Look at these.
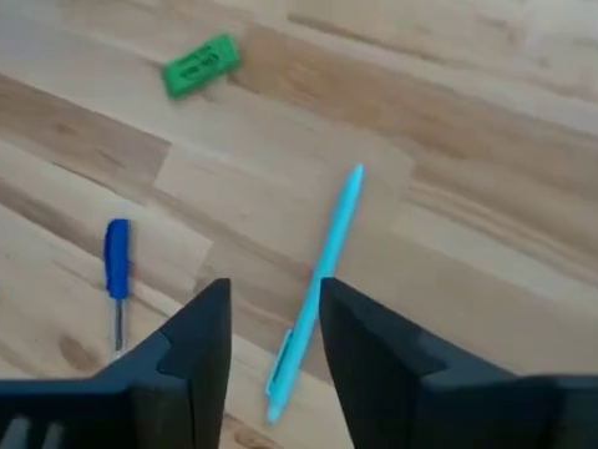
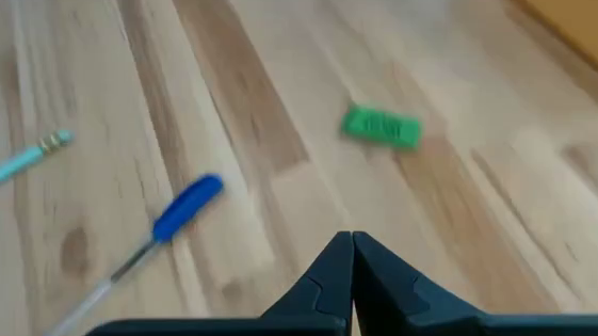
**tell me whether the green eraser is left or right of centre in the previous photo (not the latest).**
left

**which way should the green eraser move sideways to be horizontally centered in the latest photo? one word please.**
left

